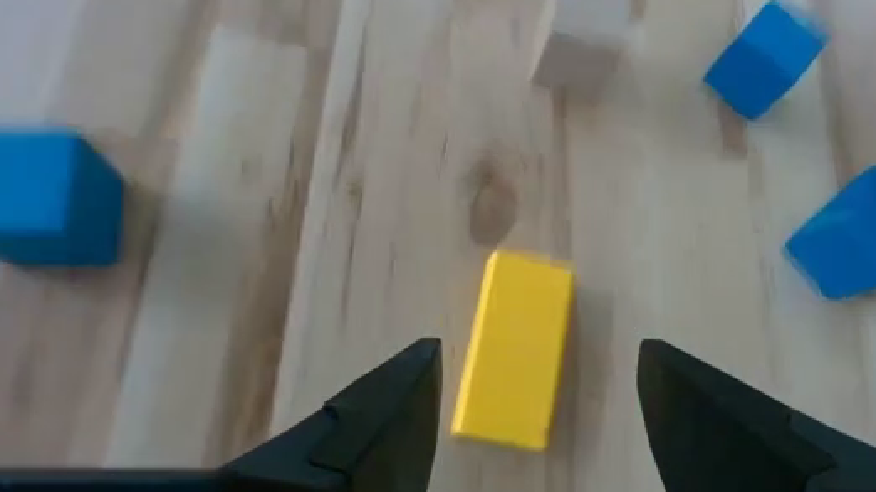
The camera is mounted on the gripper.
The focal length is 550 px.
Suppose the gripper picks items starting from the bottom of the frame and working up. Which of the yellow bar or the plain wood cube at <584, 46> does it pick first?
the yellow bar
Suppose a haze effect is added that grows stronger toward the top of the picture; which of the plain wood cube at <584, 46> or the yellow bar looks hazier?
the plain wood cube
